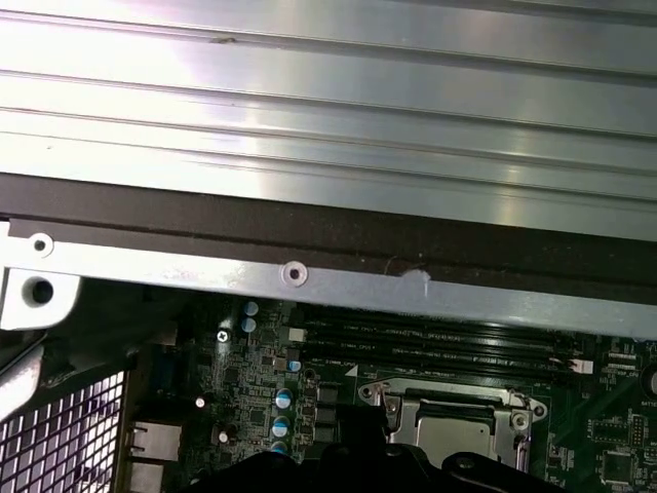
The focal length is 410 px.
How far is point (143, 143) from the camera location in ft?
0.86

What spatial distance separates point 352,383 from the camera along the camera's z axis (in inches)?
8.74

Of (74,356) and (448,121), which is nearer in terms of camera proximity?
(74,356)

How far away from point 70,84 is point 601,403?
37.3 centimetres

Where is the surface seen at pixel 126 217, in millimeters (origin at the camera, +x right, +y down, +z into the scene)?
(-38, -7, 78)

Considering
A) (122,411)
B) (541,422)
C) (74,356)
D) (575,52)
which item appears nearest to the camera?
(74,356)

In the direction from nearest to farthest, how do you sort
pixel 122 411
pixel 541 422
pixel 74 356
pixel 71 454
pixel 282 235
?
pixel 282 235, pixel 74 356, pixel 71 454, pixel 122 411, pixel 541 422

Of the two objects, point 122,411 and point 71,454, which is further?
point 122,411

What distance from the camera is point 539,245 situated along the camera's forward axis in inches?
2.99

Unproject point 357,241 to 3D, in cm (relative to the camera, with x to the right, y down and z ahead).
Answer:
(0.6, -0.2, 7.7)

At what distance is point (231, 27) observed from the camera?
0.856 ft

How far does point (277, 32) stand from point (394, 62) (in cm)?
7.8

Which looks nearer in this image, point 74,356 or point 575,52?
point 74,356

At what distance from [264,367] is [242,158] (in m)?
0.13

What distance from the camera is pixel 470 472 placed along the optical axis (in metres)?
0.10

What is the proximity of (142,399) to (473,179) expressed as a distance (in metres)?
0.23

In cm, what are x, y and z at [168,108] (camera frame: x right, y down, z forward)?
(-10.3, -9.4, 26.3)

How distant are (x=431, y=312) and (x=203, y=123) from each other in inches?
9.10

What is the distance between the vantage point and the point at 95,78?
0.26 meters

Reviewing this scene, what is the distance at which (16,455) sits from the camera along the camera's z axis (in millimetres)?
126

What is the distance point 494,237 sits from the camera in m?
0.08

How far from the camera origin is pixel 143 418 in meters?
0.20

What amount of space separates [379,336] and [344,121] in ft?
0.45
